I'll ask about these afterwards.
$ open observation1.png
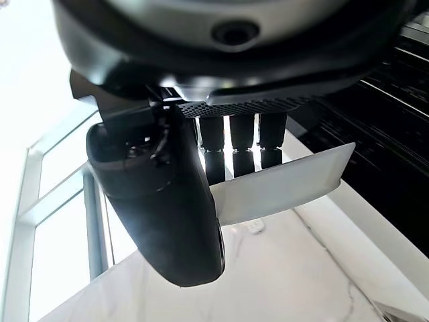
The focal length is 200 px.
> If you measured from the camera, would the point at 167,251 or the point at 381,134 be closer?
the point at 167,251
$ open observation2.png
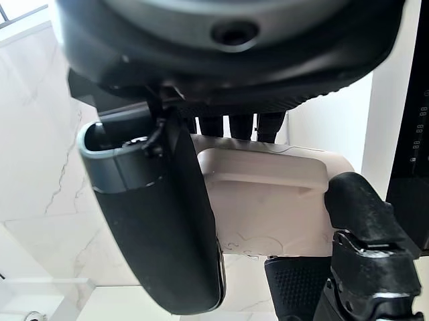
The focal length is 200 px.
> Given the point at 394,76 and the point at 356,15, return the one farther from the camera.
the point at 394,76
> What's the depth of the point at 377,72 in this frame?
around 22.5 cm
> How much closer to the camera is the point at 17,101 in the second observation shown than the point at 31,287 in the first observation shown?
60.1 cm
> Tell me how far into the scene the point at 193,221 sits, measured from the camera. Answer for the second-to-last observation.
around 7.2 cm
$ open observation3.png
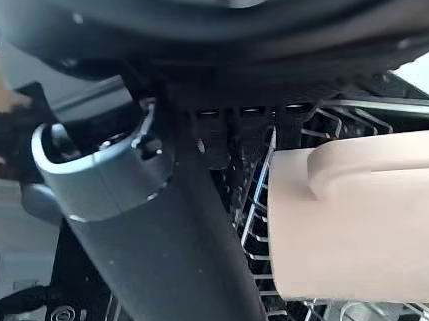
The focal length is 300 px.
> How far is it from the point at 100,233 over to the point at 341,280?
around 12.5 cm
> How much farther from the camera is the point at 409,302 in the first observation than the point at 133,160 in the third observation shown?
22.0 cm
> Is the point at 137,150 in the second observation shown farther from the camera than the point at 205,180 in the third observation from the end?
nope
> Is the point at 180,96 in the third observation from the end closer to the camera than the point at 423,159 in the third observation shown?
yep
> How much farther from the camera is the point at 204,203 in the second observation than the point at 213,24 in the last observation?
2.8 cm
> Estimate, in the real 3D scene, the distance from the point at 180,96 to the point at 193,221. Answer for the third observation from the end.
around 4.2 cm
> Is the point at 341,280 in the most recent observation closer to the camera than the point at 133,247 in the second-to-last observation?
nope
